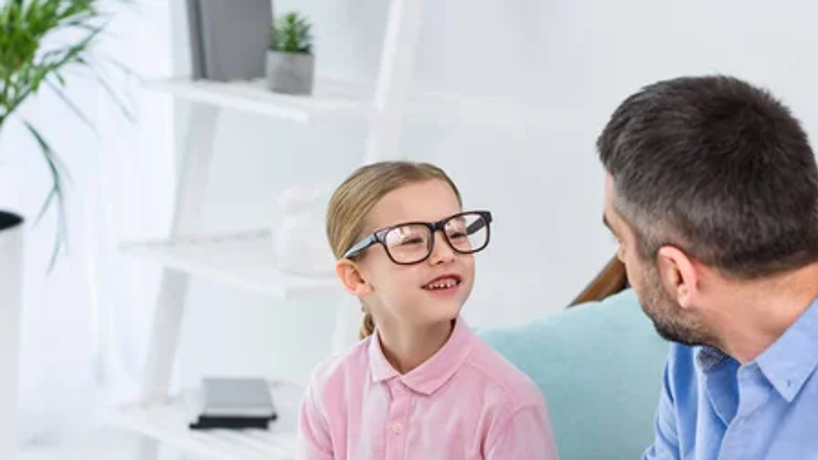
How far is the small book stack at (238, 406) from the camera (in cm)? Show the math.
Endpoints: (193, 420), (276, 419)
Physical size ≈ 16.5 cm
Size in the image = √((276 - 193)² + (420 - 419)²) = 83 px
Focal length ≈ 1600 px
Depth = focal length · physical size / size in the image = 1600 · 16.5 / 83 = 318.1 cm
